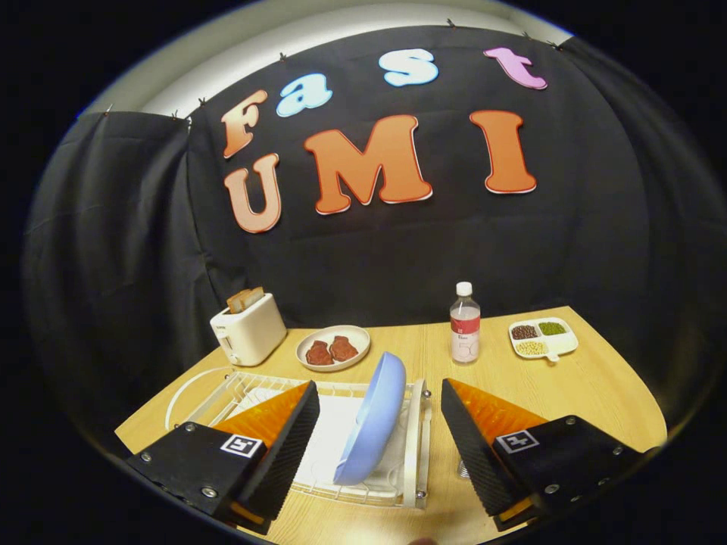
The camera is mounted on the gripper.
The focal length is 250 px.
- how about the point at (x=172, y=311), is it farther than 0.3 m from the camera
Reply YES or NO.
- YES.
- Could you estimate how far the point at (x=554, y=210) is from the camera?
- 51.6 cm.
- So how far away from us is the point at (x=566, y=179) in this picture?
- 47.4 cm.
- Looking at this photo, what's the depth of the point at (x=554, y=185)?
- 49.4 cm.
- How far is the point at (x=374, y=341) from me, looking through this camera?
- 59.3 cm.
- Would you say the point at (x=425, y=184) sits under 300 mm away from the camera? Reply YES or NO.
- NO.
